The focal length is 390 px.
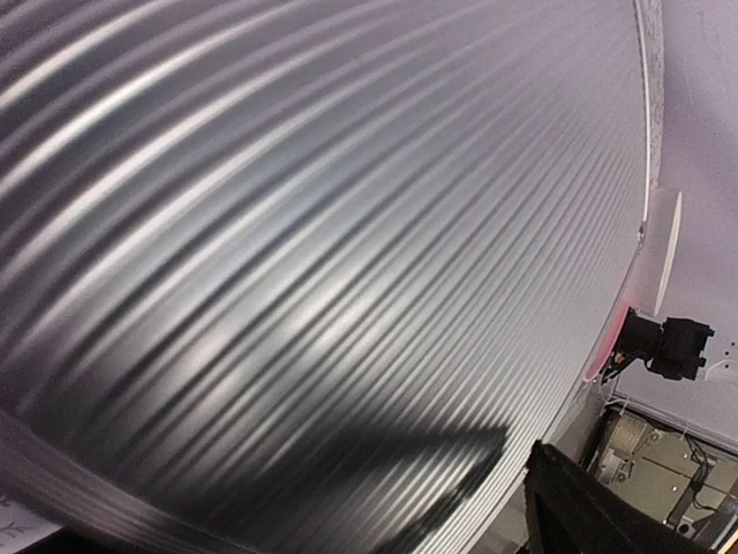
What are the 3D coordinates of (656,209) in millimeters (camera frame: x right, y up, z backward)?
(237, 51, -257)

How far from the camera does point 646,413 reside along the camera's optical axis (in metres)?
0.670

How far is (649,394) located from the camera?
0.671 meters

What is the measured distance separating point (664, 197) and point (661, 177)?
1.467ft

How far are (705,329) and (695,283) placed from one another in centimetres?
24.6

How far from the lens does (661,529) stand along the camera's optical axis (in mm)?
47

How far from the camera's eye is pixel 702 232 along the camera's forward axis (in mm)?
549

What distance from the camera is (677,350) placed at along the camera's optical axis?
0.429m

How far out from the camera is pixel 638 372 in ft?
2.260

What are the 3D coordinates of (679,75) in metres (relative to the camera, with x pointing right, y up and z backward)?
(0.573, 0.357, -0.494)

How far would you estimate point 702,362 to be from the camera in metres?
0.397

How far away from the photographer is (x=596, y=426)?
0.718m

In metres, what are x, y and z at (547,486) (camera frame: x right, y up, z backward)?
(0.044, -0.052, -0.079)

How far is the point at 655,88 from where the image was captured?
1.425 ft
